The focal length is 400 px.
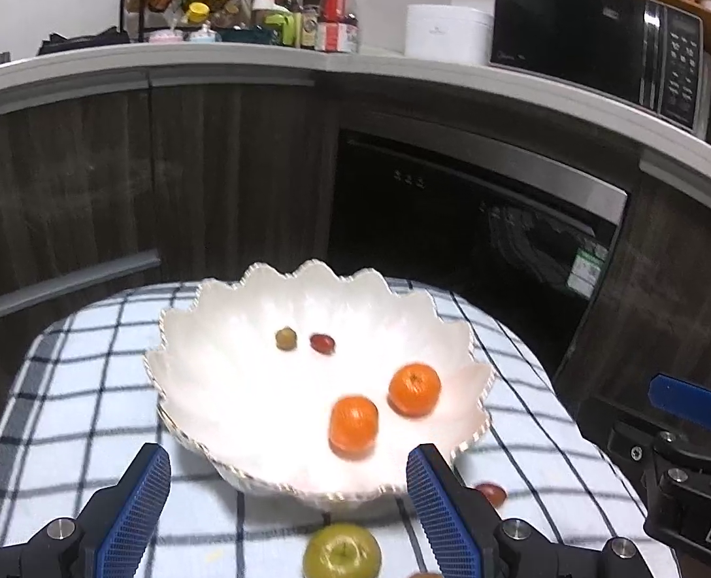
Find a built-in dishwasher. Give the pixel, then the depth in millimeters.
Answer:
[476,227], 670 millimeters

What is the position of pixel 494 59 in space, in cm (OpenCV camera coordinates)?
(30.7, -48.6, 71.1)

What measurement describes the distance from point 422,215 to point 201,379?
1.781ft

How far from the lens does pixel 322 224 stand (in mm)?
951

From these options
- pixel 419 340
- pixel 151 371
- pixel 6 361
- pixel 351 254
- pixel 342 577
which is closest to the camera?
pixel 342 577

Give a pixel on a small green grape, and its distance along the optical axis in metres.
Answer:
(285, 339), 0.392 metres

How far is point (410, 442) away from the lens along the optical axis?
1.030 feet

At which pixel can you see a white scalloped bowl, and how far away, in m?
(189, 358), 0.322 m

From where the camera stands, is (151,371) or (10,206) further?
(10,206)

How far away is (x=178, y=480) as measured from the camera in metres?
0.248

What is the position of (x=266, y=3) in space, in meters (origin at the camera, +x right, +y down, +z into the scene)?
(-0.197, -0.792, 0.878)

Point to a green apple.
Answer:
(342, 561)

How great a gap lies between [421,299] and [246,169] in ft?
1.680

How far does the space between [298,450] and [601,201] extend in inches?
20.44

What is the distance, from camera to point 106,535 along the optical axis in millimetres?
59

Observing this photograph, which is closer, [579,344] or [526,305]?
[579,344]

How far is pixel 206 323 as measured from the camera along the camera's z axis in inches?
14.04

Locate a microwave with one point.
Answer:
[600,44]

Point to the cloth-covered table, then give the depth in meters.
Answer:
(97, 397), 0.296 meters

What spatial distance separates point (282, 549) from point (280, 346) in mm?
211

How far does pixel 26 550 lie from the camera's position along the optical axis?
0.047 m

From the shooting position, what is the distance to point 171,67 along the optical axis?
1.827 ft

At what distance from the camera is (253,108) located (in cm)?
70.8
